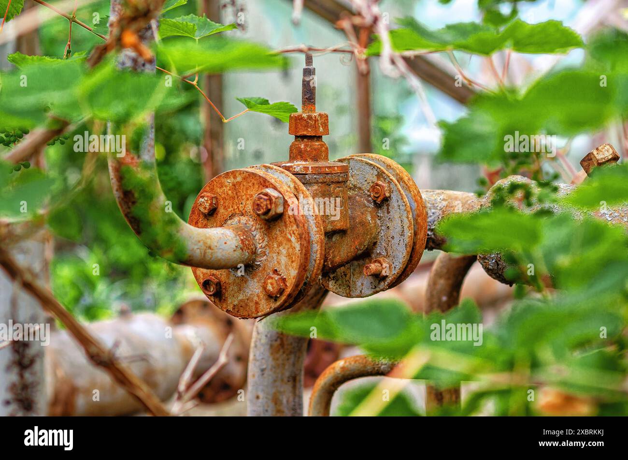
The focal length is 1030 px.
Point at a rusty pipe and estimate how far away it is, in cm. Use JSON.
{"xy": [152, 198], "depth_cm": 89.1}
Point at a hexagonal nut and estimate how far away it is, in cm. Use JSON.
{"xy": [599, 157], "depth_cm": 111.0}
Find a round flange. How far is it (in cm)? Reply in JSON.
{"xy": [269, 244], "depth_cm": 105.5}
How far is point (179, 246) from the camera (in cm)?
93.4
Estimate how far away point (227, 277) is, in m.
1.086
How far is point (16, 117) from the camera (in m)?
0.719
